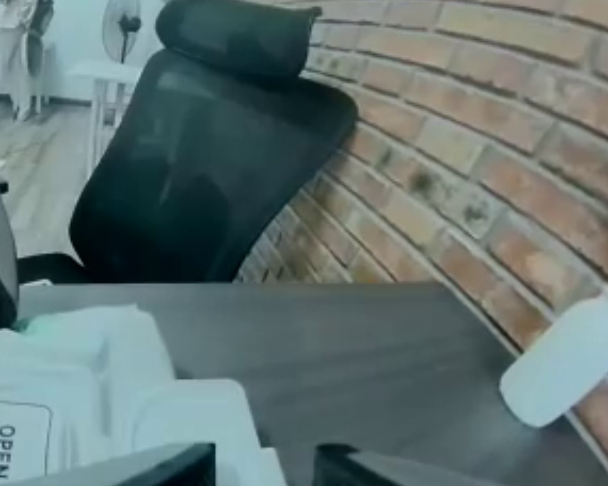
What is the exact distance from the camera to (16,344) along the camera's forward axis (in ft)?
0.32

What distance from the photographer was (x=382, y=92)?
545mm

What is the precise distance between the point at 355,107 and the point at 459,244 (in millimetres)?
327

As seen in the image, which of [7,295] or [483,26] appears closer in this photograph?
[7,295]

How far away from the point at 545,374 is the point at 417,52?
486mm

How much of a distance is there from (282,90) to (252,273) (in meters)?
0.51

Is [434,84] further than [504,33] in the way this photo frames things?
Yes

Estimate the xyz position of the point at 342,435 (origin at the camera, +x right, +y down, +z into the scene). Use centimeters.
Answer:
(2.5, 11.2, 16.8)

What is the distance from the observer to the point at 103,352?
0.365 ft

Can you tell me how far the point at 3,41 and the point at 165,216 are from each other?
3181 millimetres

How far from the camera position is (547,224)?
32.1 cm

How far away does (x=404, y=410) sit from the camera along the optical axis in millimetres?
202

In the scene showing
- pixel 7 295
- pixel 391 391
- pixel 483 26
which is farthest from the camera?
pixel 483 26

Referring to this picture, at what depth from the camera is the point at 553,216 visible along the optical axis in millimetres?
316

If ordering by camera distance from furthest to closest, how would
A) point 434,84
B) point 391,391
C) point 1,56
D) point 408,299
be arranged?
point 1,56
point 434,84
point 408,299
point 391,391

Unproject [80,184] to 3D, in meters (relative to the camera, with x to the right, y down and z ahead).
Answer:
(-1.409, -0.411, 1.768)

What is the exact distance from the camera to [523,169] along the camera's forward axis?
0.35 meters

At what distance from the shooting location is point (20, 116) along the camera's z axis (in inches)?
90.48

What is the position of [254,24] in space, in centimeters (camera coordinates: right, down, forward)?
(-8.1, -40.5, 54.0)

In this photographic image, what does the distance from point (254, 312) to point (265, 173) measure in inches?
15.64

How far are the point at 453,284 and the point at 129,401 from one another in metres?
0.41

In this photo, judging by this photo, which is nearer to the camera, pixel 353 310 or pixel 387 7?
pixel 353 310

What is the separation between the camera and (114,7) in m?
2.63
